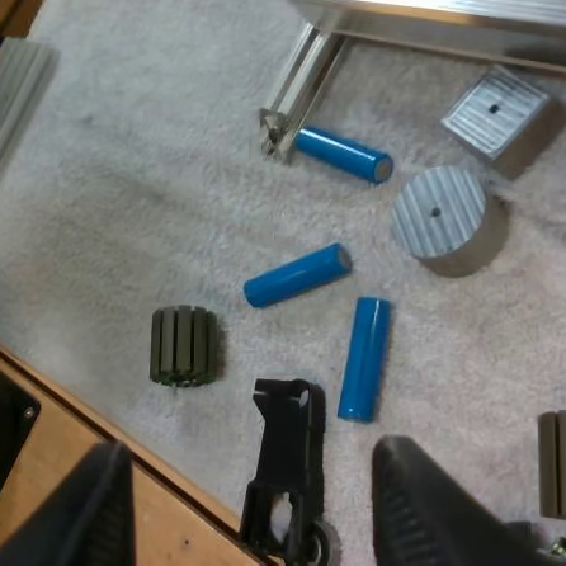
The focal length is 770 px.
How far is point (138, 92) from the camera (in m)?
0.627
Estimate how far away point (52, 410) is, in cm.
56.4
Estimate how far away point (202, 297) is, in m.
0.504
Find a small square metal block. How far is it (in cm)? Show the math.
Position in the image: (504, 121)
Edge pixels: (474, 88), (541, 152)
Apparent size = √((541 - 474)² + (152 - 88)²) = 93 px
Physical size ≈ 4.6 cm
Distance = focal length · physical size / apparent size = 770 · 4.6 / 93 = 38.1 cm
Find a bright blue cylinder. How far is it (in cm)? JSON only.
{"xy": [372, 165], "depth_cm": 43.5}
